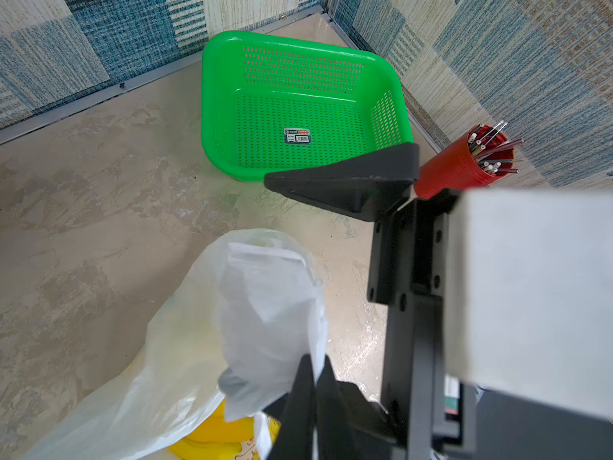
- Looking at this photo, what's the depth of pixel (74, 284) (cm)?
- The depth is 39.6 centimeters.
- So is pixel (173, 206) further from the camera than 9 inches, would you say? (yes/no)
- Yes.
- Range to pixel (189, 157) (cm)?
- The camera is 48.1 centimeters from pixel (189, 157).
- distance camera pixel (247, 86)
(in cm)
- Approximately 53.3 centimeters.
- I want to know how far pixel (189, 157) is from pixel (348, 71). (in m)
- Close to 0.362 meters.
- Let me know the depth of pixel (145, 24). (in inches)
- Roughly 18.4 inches.
